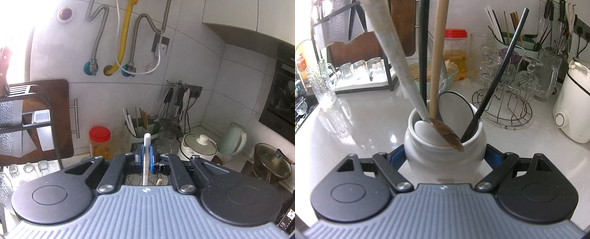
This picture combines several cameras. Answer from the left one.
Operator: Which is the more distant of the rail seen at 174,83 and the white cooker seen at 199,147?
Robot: the rail
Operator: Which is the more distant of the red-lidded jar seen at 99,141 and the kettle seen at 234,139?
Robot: the kettle
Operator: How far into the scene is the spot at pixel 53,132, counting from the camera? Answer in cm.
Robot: about 31.6 centimeters
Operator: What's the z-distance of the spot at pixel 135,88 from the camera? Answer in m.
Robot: about 0.634 meters
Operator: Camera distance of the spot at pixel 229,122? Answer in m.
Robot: about 1.026 meters
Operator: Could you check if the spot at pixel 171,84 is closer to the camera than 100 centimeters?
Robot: yep
